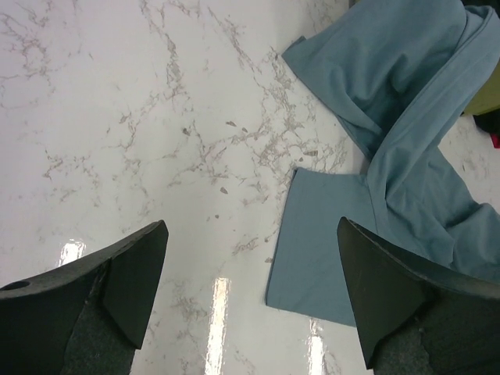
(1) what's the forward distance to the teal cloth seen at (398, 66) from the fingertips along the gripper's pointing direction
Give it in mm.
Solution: About 315 millimeters along the axis.
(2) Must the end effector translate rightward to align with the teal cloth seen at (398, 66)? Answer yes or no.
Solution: Yes.
